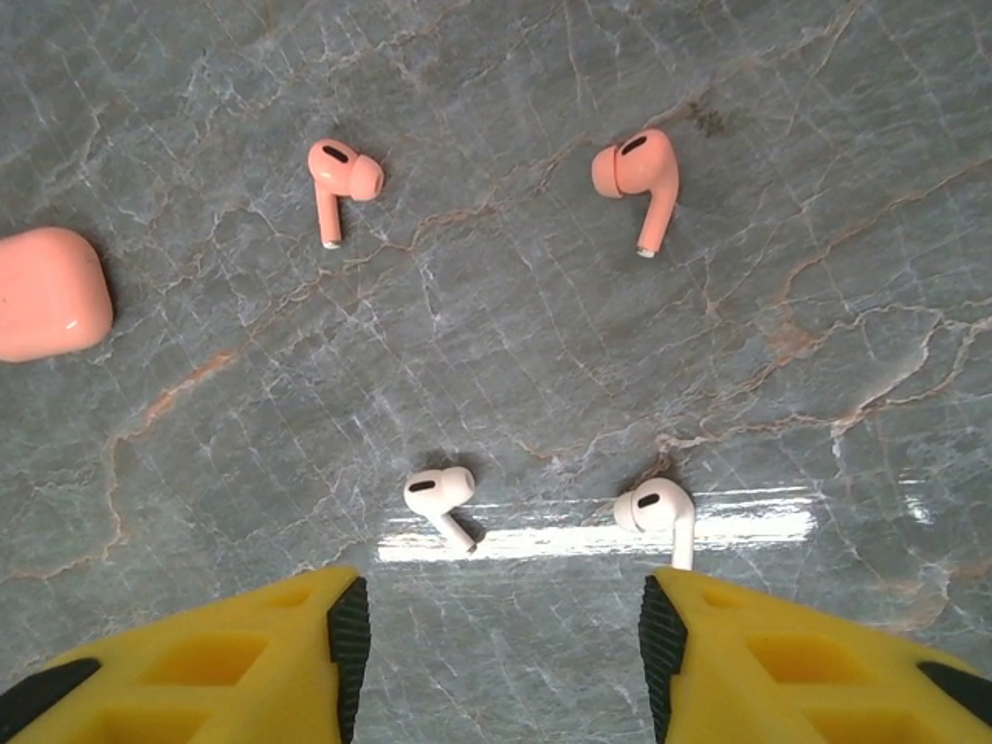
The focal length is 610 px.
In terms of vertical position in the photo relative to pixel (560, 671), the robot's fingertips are further up.
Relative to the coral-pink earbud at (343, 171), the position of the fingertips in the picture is lower.
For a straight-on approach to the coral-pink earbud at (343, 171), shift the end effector 48 mm to the left and 46 mm up.
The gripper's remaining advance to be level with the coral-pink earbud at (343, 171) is 118 mm.
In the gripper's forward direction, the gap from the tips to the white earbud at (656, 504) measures 70 mm.
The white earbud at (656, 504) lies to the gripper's right.
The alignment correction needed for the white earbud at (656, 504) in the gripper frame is 44 mm to the right and 38 mm down.
